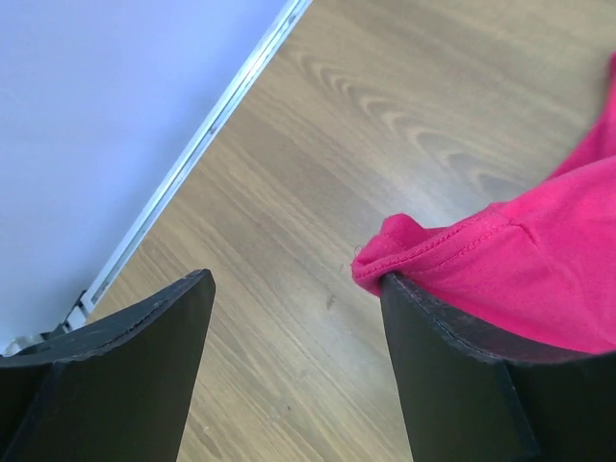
Query: lateral offset of the pink-red t-shirt at [520, 270] from the end effector's fingertips.
Result: Right 0.122 m.
Query: Forward gap along the gripper's pointing direction between gripper tips and the pink-red t-shirt at [520, 270]?
Result: 0.034 m.
